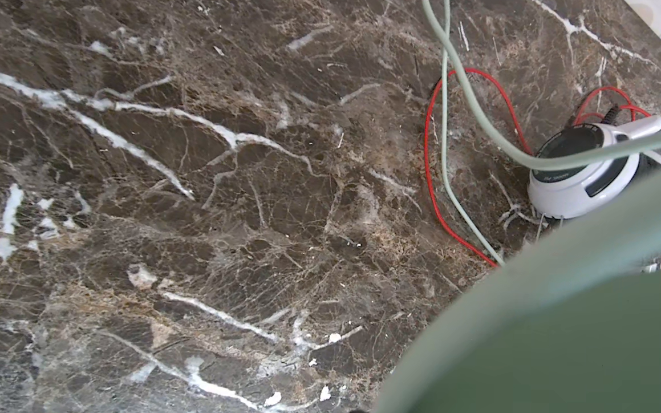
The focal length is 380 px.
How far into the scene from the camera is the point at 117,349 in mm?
253

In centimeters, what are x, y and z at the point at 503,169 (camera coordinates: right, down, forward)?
(17.5, -3.4, 36.8)

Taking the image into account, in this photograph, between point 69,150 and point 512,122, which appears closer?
point 69,150

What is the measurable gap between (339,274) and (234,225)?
0.282 feet

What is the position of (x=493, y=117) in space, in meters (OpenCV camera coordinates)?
(0.164, -0.083, 0.367)

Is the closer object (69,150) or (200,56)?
(69,150)

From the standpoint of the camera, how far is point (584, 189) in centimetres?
30.1

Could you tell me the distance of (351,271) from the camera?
0.31 m

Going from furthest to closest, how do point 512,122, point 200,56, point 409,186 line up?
1. point 512,122
2. point 409,186
3. point 200,56

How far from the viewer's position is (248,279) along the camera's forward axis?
0.921ft

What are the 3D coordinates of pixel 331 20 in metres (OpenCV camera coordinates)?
(0.003, -0.139, 0.313)

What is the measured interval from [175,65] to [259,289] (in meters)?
0.15

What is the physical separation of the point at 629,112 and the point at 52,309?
600mm

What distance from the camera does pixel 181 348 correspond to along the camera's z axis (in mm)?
264

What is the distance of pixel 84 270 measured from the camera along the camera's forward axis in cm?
25.0

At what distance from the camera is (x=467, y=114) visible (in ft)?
1.17

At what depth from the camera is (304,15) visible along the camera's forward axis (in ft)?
1.00

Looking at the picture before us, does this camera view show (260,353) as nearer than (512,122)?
Yes

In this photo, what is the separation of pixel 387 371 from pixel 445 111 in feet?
0.72

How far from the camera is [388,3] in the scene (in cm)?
33.3

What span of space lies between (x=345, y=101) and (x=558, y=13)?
11.45 inches

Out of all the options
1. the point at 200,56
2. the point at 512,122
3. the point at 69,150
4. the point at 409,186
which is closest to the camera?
the point at 69,150

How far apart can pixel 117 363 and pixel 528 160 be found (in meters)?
0.36
